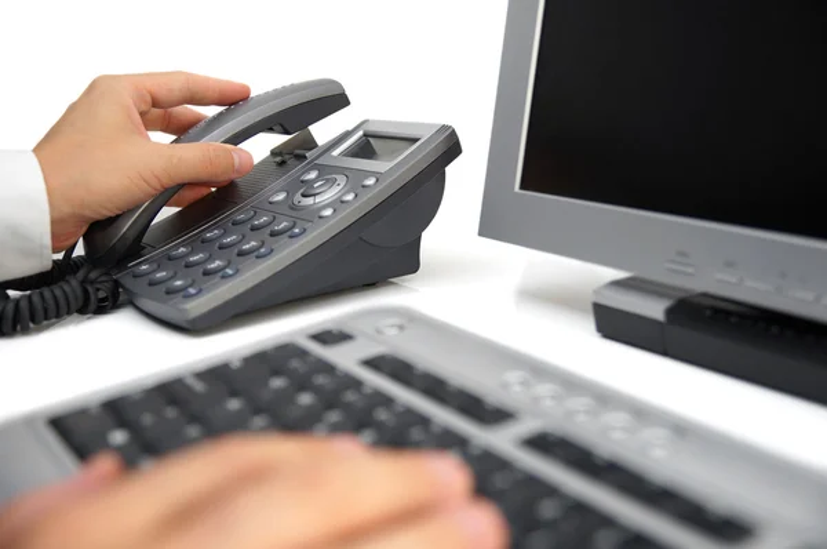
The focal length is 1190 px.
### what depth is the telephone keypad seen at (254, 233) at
Roughly 66.6 cm

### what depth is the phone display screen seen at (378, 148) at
Roughly 72.9 cm

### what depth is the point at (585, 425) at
Roughly 47.0 cm

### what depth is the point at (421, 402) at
Roughly 48.5 cm

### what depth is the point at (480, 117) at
Roughly 90.4 cm

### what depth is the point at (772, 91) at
Roughly 55.0 cm

